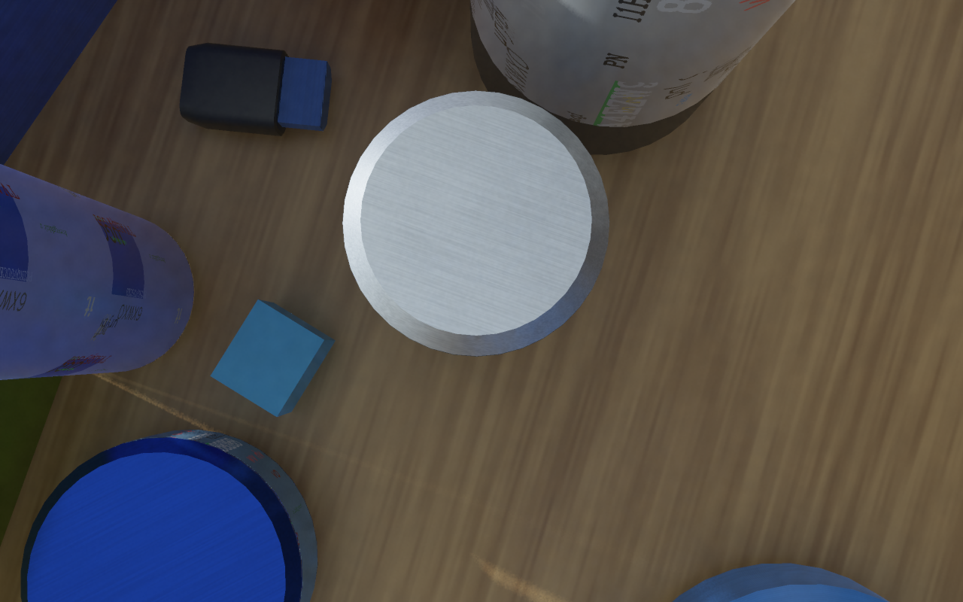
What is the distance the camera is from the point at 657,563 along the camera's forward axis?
0.31 metres

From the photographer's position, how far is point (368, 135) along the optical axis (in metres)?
0.31

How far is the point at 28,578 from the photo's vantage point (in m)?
0.27

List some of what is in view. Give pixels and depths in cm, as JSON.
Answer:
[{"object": "block", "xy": [272, 358], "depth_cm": 28.7}]

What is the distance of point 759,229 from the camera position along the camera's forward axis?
1.023 feet

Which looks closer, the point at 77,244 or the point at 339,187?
the point at 77,244

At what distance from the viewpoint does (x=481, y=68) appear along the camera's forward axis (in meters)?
0.30

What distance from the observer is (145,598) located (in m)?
0.27

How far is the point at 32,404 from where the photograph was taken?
29.4cm

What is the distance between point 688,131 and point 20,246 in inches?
8.39

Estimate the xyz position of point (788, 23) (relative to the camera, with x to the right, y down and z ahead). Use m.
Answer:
(0.106, -0.096, 0.315)

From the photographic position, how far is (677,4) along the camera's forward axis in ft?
0.58

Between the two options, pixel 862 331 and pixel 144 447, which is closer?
pixel 144 447

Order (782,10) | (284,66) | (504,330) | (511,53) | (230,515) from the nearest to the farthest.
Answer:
(504,330), (782,10), (511,53), (230,515), (284,66)

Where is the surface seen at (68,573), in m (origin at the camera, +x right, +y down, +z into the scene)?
(-0.123, 0.081, 0.271)

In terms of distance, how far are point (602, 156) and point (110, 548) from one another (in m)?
0.20

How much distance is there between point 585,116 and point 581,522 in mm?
135
